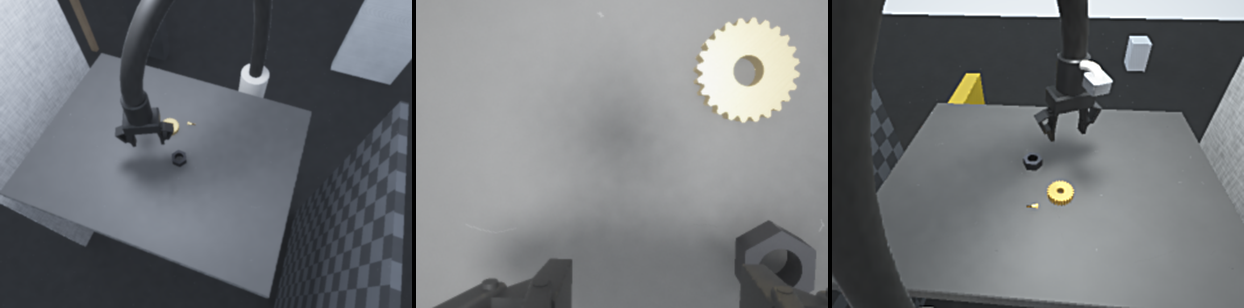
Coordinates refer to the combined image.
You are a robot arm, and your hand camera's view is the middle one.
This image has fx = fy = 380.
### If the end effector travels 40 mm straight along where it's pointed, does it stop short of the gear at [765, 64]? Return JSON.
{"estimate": true}

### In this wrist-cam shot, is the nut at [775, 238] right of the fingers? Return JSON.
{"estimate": true}

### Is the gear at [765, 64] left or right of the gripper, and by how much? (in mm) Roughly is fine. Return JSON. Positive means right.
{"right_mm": 60}

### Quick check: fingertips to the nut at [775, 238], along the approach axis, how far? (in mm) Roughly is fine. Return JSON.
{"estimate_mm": 61}

